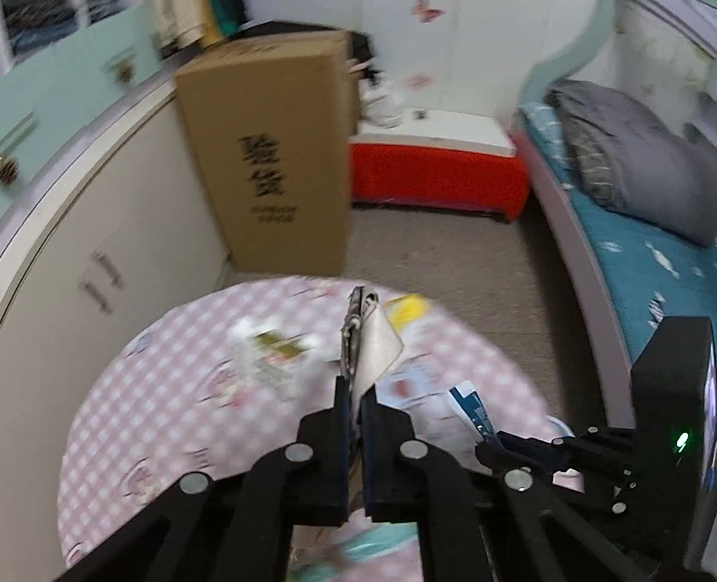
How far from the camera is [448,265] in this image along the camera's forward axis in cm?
133.9

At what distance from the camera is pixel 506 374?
1.066 feet

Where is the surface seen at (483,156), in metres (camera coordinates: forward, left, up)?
(1.215, -0.507, 0.548)

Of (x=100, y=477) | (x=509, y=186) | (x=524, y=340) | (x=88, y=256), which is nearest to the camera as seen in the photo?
(x=100, y=477)

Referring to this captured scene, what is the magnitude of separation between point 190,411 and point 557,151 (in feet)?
4.819

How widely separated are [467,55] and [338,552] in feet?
5.393

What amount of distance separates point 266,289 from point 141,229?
0.538 m

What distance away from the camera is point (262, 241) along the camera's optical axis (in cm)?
115.7

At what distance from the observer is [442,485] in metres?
0.062

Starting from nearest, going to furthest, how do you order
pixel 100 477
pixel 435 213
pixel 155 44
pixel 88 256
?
pixel 100 477 < pixel 88 256 < pixel 155 44 < pixel 435 213

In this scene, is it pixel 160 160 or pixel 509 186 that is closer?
pixel 160 160

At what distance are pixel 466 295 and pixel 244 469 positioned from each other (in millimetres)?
1121

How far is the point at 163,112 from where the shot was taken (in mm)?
677

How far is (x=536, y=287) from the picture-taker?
1.274 meters

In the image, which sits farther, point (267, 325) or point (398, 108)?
point (398, 108)

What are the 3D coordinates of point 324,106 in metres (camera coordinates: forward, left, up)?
(0.742, 0.082, 0.460)

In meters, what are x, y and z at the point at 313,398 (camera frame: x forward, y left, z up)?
(0.313, 0.044, -0.105)

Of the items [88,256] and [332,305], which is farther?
[88,256]

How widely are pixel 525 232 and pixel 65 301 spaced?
171.2cm

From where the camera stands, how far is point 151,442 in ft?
0.900

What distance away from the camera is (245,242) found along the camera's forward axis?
3.836 feet

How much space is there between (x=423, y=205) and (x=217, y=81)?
3.342ft

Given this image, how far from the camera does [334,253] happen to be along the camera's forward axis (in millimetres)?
1212
